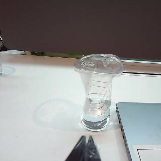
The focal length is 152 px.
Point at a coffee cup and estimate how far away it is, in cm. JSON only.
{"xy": [98, 92], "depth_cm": 28.6}
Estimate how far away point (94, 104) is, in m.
0.304
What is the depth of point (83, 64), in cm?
26.9
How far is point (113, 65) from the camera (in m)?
0.276
